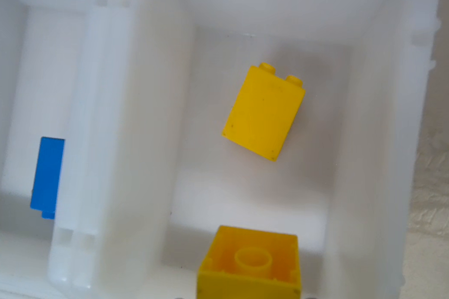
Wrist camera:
| object width the yellow lego at x=264, y=112 (meters) | 0.032 |
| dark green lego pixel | Not in frame. |
| blue lego in frame | Yes. |
